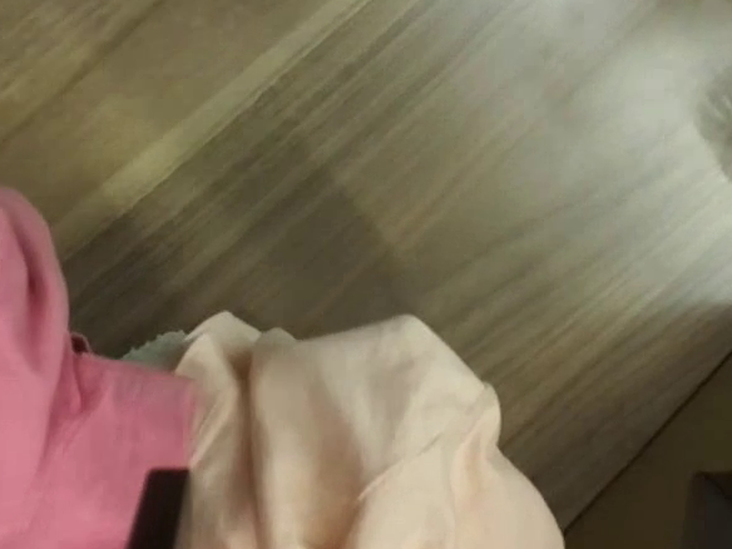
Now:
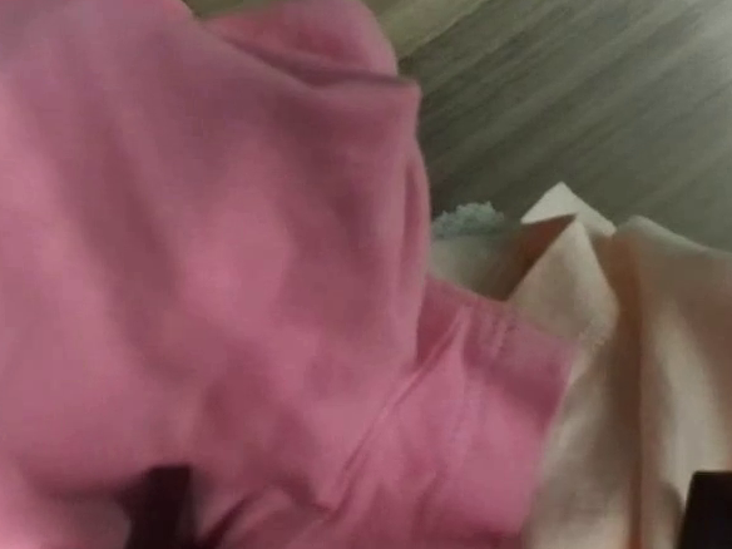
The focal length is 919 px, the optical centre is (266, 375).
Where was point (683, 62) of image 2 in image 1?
[321, 206]
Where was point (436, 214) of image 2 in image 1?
[149, 344]
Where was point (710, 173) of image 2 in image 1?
[356, 286]
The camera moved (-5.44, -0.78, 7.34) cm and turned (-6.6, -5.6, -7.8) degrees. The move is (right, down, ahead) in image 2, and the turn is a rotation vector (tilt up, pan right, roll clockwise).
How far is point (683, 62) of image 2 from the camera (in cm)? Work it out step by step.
Same point in image 1: (321, 206)
Lens distortion: small
With the camera's turn undone = (321, 206) rotated by (6.6, 5.6, 7.8) degrees = (446, 107)
Disparity in x = 446 - 683 = -237 px
Pixels from centre = 446 - 266 = 180 px
Depth = (focal length * move right - pixels from centre * move ahead) / disparity = (919 * (-5.44) - 180 * 7.34) / (-237) = (-4999.36 - 1321.2) / (-237) = -6320.56 / (-237) = 26.7 cm
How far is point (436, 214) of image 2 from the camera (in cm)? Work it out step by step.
Same point in image 1: (149, 344)
Lens distortion: small
With the camera's turn undone = (149, 344) rotated by (6.6, 5.6, 7.8) degrees = (251, 228)
Disparity in x = 251 - 436 = -185 px
Pixels from centre = 251 - 266 = -15 px
Depth = (focal length * move right - pixels from centre * move ahead) / disparity = (919 * (-5.44) - (-15) * 7.34) / (-185) = (-4999.36 - (-110.1)) / (-185) = -4889.26 / (-185) = 26.4 cm
